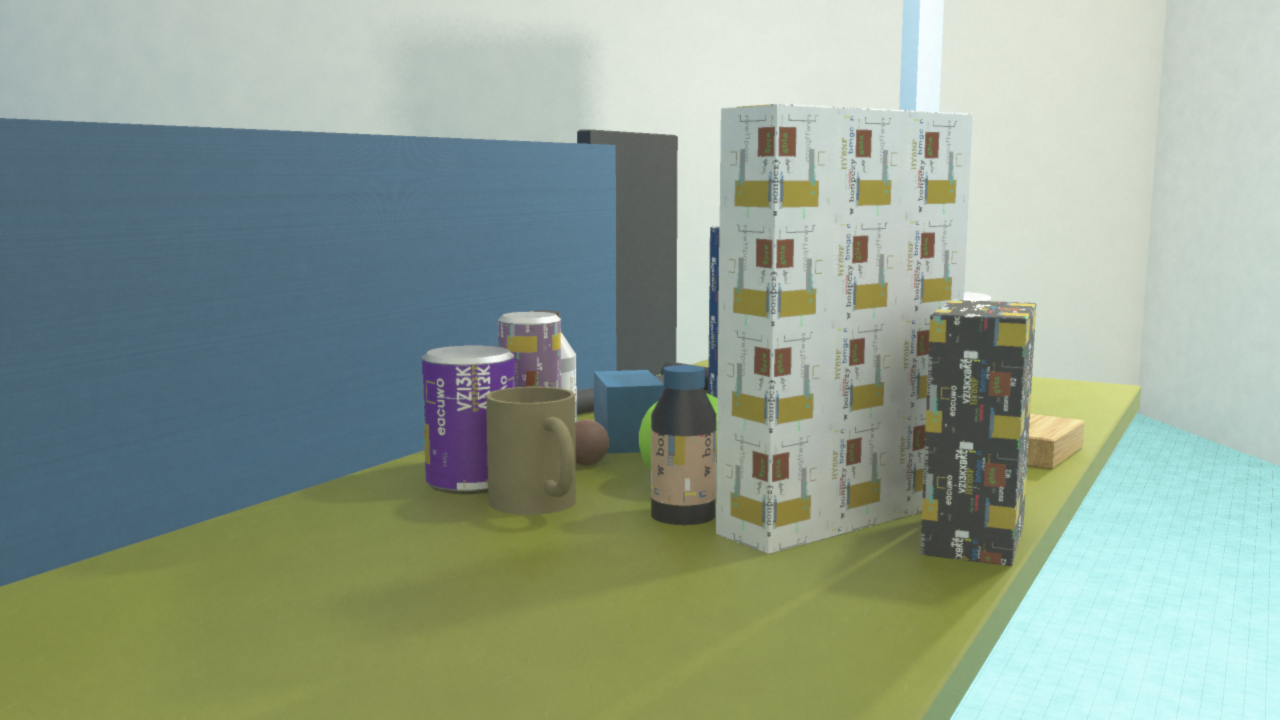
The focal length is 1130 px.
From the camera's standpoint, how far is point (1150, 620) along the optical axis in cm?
261.7

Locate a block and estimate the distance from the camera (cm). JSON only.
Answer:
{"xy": [624, 405], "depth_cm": 102.7}

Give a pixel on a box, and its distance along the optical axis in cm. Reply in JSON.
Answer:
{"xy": [831, 312], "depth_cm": 76.4}

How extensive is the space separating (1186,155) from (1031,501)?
4181 mm

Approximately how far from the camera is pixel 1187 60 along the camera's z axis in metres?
4.48

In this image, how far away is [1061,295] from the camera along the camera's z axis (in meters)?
4.76

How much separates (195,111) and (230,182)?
11.392ft

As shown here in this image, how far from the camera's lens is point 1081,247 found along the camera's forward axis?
474.0cm

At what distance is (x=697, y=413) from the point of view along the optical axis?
2.665 ft

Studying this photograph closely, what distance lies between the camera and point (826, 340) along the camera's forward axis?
76.4cm

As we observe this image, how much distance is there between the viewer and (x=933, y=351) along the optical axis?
734 mm

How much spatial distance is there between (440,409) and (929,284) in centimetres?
38.6

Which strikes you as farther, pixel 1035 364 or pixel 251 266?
pixel 1035 364

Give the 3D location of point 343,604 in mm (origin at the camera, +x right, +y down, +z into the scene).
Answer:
(-176, 145, 670)

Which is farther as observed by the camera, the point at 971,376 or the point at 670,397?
the point at 670,397

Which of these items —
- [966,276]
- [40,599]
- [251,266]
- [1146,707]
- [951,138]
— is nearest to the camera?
[40,599]

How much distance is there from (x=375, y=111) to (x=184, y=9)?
0.77 metres

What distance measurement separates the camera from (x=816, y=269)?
75.0 cm

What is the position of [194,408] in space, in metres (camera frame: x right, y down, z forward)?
(-0.417, 0.045, 1.057)
